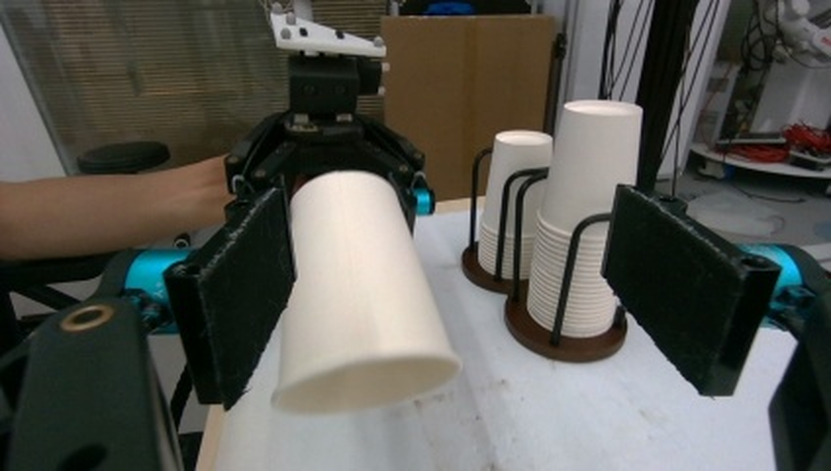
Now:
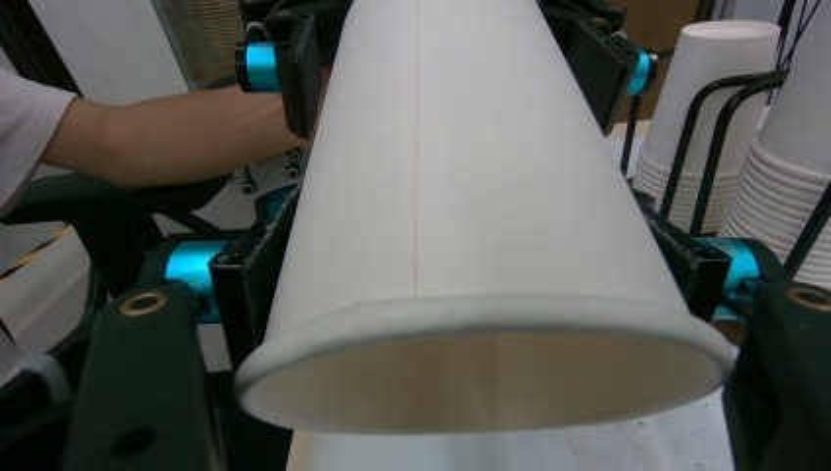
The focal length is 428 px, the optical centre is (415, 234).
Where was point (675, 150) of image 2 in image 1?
[500, 218]
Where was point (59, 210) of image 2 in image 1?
out of view
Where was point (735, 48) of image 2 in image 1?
[525, 151]
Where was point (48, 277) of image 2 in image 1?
out of view
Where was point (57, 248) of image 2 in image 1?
out of view
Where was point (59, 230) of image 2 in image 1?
out of view
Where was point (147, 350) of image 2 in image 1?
on the gripper
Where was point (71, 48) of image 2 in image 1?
out of view
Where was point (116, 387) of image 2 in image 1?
on the gripper
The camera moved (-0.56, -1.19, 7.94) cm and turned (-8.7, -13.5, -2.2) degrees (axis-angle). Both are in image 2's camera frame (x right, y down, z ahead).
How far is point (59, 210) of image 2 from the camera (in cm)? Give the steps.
In image 1: out of view, so can't triangulate
Depth by eye ≈ 42.1 cm
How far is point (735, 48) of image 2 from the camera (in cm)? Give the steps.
In image 1: (525, 151)
Lens distortion: small
Without the rotation = (525, 151) rotated by (8.7, 13.5, 2.2) degrees = (655, 76)
Shift in x = 655 - 735 = -80 px
Pixels from centre = 655 - 415 = 240 px
Depth = (focal length × move right - pixels from centre × move ahead) / shift = (428 × (-0.56) - 240 × 7.94) / (-80) = (-239.68 - 1905.6) / (-80) = -2145.28 / (-80) = 26.8 cm
